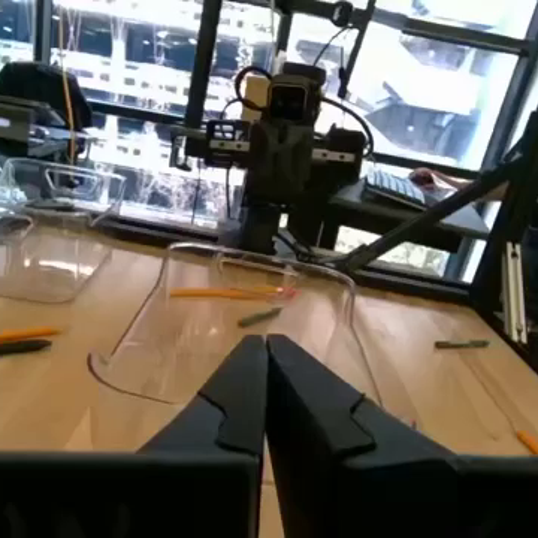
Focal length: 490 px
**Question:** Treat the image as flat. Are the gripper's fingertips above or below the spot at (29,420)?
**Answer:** above

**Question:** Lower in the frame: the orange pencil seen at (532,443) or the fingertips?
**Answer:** the orange pencil seen at (532,443)

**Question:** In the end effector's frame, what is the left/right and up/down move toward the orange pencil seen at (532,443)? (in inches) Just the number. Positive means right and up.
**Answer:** 10.4, -9.0

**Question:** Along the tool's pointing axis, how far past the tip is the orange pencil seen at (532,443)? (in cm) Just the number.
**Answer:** 25.2

